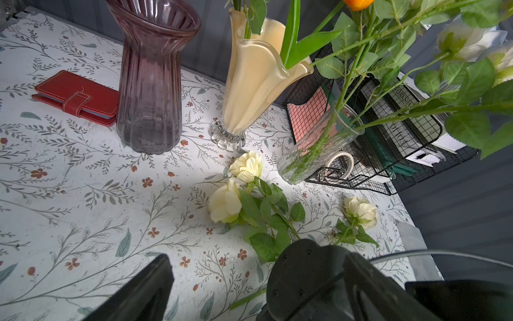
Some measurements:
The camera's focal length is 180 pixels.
Sliding the green stem at (244,300) straight sideways in the image until it meets the red wallet at (84,98), which direction would it travel: right or left?
left
From the viewpoint of someone standing in front of the camera but facing away from the lens, on which side, left or right, does the cream-yellow vase at (259,79) sit relative to the red wallet at (84,98)?
right
A curtain is raised over the photo from its bottom edge. Which of the red wallet at (84,98) or the green stem at (244,300) gets covered first?
the green stem
If the photo were read like a map with north at the top, which of the green stem at (244,300) or the cream-yellow vase at (259,79) would be further north?
the cream-yellow vase
